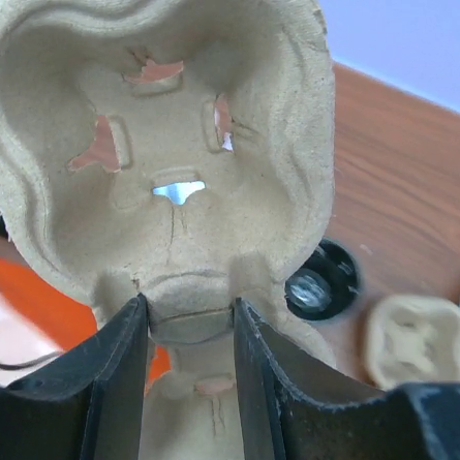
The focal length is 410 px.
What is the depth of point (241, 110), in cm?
13.0
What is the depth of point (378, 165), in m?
0.54
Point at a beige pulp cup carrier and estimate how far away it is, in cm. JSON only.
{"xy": [48, 64], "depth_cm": 12.0}
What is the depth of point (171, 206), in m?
0.16
